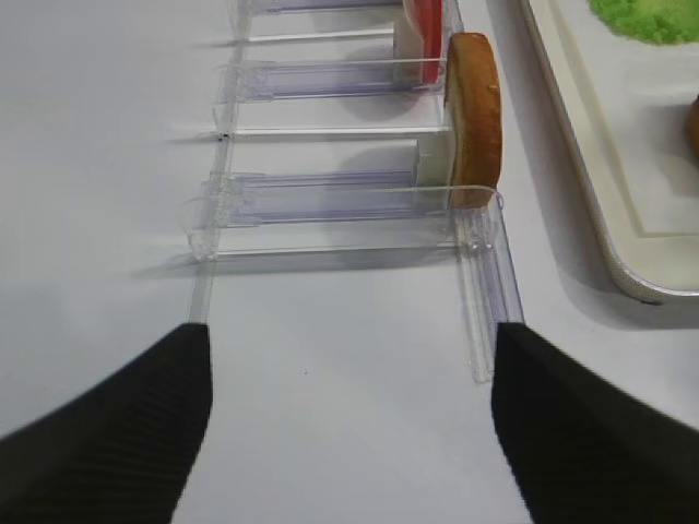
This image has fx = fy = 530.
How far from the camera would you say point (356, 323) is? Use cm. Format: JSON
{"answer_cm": 29.5}
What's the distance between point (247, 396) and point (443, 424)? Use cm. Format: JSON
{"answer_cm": 10.0}
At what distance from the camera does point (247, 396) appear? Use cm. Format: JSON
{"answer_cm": 27.7}
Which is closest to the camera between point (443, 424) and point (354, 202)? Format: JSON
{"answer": "point (443, 424)"}
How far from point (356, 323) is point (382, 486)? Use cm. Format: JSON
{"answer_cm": 8.3}
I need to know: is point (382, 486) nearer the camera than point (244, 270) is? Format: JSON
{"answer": true}
